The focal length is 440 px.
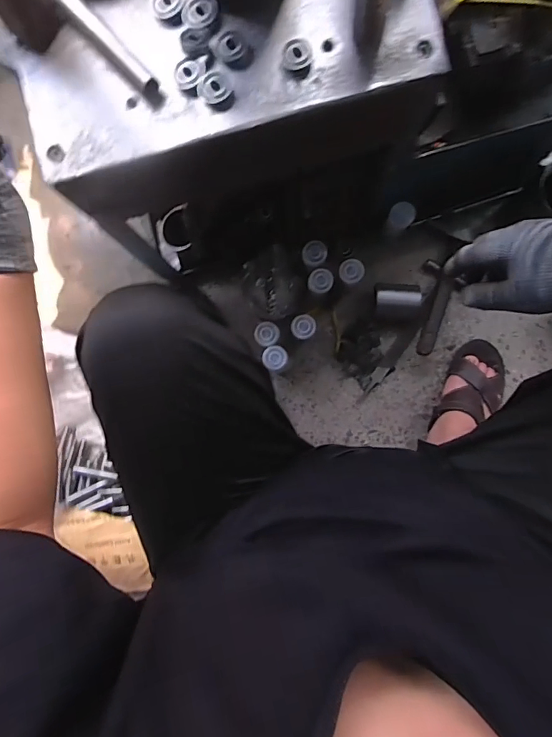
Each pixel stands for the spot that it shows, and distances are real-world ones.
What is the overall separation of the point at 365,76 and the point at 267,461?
43.4cm

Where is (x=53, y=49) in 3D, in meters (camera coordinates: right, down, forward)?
(-0.248, -0.355, 0.486)

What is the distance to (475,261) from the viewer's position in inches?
16.62

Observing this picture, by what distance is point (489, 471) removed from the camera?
1.613 ft

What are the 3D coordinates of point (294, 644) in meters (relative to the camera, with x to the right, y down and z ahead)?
(0.011, 0.165, 0.260)

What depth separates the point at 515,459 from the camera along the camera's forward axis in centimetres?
48.7

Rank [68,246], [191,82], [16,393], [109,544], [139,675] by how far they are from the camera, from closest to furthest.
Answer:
[139,675] → [16,393] → [191,82] → [109,544] → [68,246]

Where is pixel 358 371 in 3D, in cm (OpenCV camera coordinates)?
(16.6, 0.6, 87.4)

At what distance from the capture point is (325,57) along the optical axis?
47.9 cm

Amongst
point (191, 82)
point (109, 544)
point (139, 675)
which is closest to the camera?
point (139, 675)

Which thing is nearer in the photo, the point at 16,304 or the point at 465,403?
the point at 16,304

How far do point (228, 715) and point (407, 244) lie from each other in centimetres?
83.6

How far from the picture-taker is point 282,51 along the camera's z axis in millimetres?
466

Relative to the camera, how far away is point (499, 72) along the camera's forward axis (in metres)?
0.565

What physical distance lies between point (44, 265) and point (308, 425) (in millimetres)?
656

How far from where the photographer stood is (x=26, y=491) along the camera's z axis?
0.379 metres

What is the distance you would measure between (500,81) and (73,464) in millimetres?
927

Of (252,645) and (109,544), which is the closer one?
(252,645)

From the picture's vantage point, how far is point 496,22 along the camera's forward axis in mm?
544

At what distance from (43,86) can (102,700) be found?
57.8cm

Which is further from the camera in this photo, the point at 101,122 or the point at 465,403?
the point at 465,403

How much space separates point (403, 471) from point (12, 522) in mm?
364

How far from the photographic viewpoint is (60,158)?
48.9 cm
